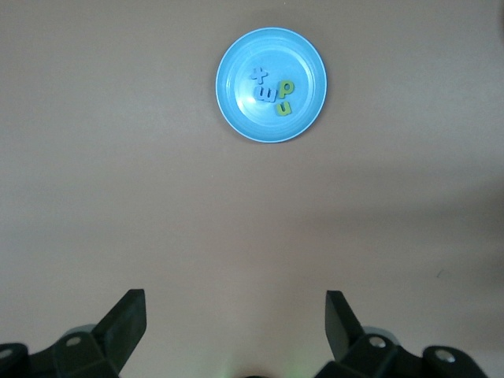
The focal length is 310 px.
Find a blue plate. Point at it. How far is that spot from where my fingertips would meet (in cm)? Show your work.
Where the fingertips would meet: at (235, 307), depth ≈ 16.4 cm
Blue plate: at (272, 78), depth ≈ 56.1 cm
Ahead = object depth - fingertip depth = 56.1 - 16.4 = 39.7 cm
Right of the fingertips ≈ 4.3 cm
Down from the fingertips ≈ -27.2 cm
Total distance = √(ahead² + right² + down²) = √(39.7² + 4.3² + (-27.2)²) = 48.3 cm
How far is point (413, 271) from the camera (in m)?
0.614
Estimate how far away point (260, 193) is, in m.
0.607
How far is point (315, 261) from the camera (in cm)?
62.4
